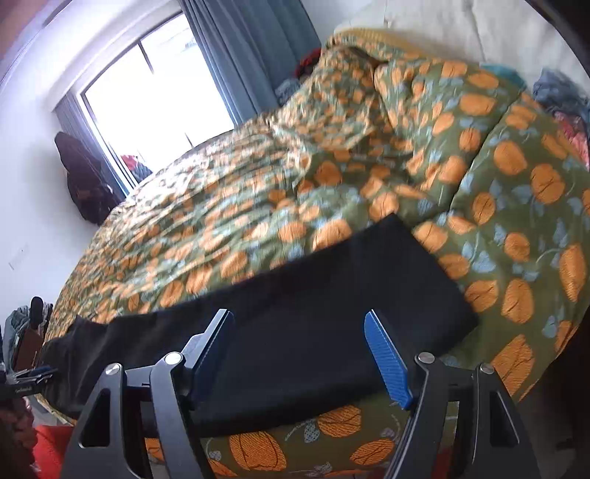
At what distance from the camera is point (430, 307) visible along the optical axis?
14.2 centimetres

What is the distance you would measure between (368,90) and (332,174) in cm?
47.0

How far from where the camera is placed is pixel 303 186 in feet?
1.28

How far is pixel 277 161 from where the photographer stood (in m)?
0.56

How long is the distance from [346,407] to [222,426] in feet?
0.34

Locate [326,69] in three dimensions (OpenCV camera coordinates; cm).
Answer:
(11.2, -72.7, 67.9)

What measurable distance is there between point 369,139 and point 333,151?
13.0 cm

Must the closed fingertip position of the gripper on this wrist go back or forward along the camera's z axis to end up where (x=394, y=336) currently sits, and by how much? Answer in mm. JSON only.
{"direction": "back", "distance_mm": 46}

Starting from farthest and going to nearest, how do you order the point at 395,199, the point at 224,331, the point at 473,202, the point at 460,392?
the point at 395,199, the point at 473,202, the point at 224,331, the point at 460,392

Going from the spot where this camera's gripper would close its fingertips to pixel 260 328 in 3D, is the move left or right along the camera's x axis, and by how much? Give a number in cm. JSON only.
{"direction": "left", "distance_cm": 3.5}

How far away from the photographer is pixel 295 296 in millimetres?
209

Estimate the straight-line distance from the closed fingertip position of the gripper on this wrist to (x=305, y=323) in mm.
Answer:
60

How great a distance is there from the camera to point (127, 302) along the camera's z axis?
0.33 m

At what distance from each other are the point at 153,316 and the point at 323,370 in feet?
0.74

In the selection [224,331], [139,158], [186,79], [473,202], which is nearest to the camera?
[224,331]

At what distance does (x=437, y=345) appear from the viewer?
0.393 ft

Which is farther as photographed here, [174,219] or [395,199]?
[174,219]

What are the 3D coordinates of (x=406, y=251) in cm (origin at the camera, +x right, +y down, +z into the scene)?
(9.9, 0.1, 18.8)

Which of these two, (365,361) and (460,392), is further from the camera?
(365,361)

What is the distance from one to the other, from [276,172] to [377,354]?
0.48m

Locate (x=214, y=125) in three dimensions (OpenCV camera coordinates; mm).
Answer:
(-925, -1372, 2077)

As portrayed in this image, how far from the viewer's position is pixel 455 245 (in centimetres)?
17.3

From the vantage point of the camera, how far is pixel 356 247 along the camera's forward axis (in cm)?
21.4

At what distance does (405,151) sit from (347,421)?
16.03 inches

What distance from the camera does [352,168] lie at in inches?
13.40

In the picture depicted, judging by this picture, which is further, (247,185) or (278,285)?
(247,185)

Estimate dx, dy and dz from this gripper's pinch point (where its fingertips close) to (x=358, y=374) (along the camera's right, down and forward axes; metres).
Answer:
(0.041, 0.050, 0.006)
